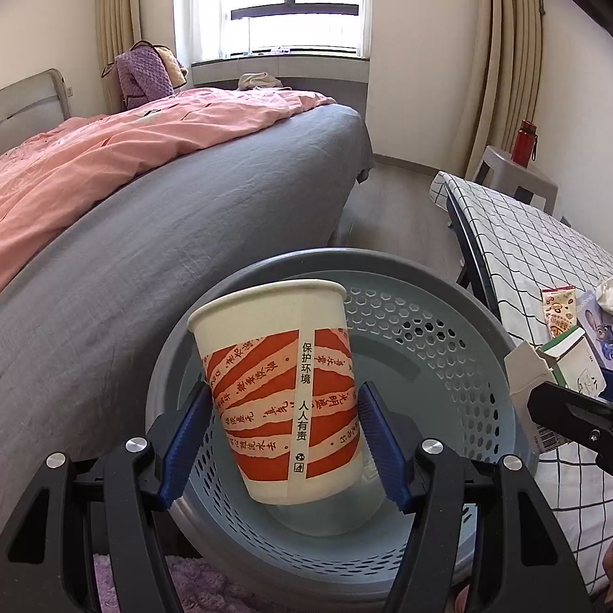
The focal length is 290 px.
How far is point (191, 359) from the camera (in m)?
0.199
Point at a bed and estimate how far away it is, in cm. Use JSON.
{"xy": [118, 245], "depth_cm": 23.7}
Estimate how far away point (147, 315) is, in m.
0.210
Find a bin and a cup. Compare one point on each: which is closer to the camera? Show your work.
Bin: at (448, 330), depth ≈ 23.2 cm
Cup: at (278, 401), depth ≈ 9.6 cm
Comparison: 9.6 < 23.2
Answer: cup
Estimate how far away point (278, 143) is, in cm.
44.8
